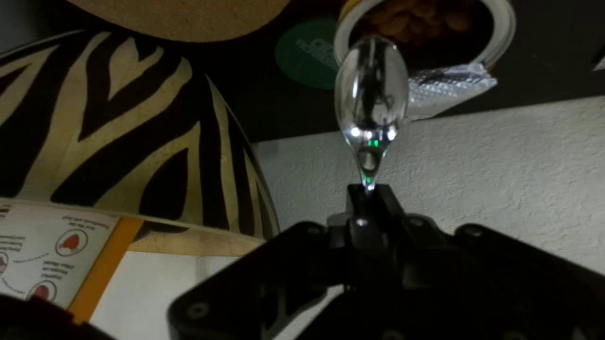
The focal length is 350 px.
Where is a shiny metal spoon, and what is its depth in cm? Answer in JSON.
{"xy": [370, 89], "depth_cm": 15.2}
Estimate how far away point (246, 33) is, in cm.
25.2
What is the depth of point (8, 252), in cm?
17.8
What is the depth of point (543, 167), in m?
0.31
